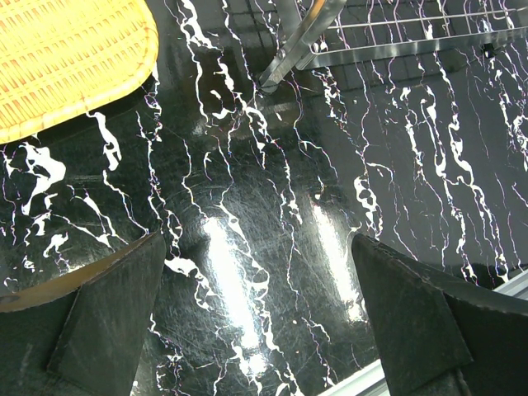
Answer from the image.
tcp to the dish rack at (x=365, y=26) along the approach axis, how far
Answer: about 34.1 centimetres
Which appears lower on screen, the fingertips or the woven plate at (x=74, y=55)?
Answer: the fingertips
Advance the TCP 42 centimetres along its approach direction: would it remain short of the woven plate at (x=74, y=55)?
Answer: no
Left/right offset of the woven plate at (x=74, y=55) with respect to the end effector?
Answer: 16.0 centimetres left
